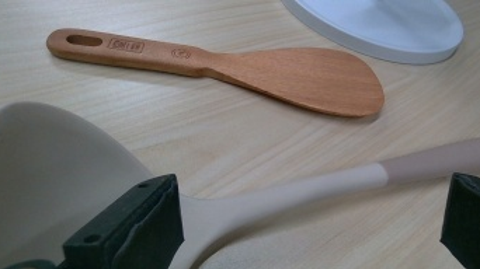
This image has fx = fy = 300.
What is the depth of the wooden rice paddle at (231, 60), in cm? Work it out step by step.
Physical size ≈ 20.8 cm
Edge pixels: (82, 29), (382, 93)
Apparent size = √((382 − 82)² + (93 − 29)²) = 307 px
Depth = focal length × physical size / apparent size = 300 × 20.8 / 307 = 20.3 cm
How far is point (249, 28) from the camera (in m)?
0.25
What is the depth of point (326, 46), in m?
0.26
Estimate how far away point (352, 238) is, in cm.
15.8
